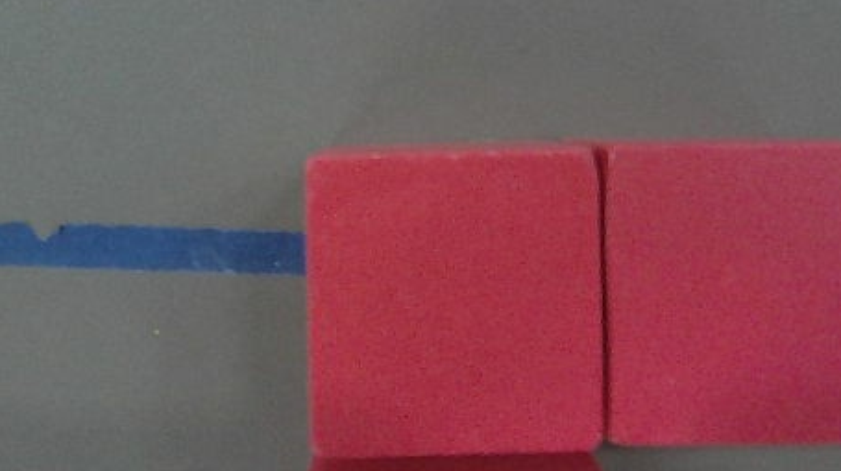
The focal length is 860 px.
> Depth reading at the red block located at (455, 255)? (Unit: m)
0.145
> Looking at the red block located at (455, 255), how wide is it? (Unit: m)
0.049
